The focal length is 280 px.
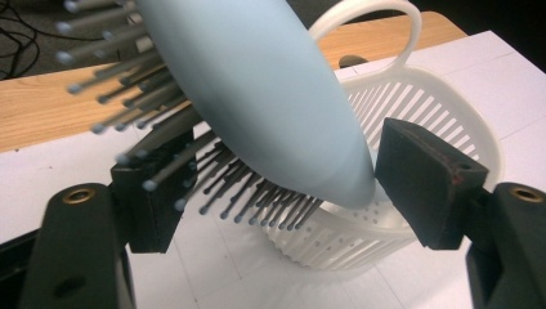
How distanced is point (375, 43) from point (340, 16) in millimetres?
308

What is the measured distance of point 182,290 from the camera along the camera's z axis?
173 mm

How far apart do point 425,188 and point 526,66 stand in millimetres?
455

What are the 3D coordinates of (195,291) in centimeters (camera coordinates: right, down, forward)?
(-4.9, 8.5, 17.3)

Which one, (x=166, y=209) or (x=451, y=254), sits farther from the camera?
(x=451, y=254)

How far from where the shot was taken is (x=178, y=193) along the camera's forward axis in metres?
0.09

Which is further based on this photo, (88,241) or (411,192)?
(411,192)

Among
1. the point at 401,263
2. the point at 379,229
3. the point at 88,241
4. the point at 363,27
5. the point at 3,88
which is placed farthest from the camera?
the point at 363,27

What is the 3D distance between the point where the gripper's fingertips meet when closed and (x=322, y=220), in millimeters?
38

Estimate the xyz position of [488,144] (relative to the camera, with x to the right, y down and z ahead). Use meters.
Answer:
(0.125, -0.006, 0.161)

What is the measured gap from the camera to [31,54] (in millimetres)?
1120

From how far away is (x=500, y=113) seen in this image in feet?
1.07

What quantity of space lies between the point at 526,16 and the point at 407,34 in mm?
289

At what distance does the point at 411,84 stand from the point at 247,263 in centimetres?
16.4

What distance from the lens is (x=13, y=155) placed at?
7.88 inches

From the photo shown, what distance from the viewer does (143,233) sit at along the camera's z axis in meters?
0.08

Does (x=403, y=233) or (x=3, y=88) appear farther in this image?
(x=3, y=88)

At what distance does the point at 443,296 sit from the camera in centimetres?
19.9

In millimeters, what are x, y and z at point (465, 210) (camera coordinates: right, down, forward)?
(52, 15, 76)

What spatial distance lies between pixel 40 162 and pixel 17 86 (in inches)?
4.28

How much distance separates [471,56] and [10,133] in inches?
20.80

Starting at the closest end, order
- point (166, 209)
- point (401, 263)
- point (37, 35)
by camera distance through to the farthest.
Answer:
point (166, 209) < point (401, 263) < point (37, 35)

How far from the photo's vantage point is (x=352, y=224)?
0.382 ft

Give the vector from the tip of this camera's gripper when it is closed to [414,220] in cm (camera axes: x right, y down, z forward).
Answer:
(4.0, 2.6, -1.9)

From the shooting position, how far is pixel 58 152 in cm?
20.8

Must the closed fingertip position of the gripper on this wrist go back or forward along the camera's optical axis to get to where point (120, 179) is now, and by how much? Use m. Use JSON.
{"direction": "back", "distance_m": 0.036}

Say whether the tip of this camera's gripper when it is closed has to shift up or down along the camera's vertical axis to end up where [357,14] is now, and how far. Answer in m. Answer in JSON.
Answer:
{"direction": "up", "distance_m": 0.057}
